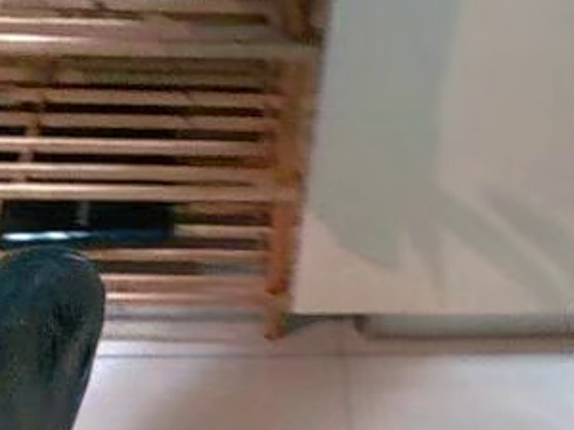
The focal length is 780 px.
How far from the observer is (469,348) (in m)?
0.971

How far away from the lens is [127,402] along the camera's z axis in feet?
2.947

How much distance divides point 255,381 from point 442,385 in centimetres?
22.9

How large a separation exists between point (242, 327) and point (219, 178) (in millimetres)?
226

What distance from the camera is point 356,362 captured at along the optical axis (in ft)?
3.122

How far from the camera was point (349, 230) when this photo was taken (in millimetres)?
810

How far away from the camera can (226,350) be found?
0.953 m

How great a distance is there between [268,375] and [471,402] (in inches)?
9.72

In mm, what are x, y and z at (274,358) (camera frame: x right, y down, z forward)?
(-16, 178, 948)

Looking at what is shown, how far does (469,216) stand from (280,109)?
22.9cm

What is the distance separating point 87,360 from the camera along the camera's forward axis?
0.314 feet

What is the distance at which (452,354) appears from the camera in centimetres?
96.3

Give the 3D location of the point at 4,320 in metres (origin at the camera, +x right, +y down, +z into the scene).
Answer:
(-0.029, 0.011, 0.077)

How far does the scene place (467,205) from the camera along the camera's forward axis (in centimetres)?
79.0

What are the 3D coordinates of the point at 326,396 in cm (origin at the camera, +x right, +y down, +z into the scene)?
(4.6, 21.8, 91.6)

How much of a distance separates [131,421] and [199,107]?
14.78 inches

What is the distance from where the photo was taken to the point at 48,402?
8.3cm

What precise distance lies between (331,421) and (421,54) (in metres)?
0.455
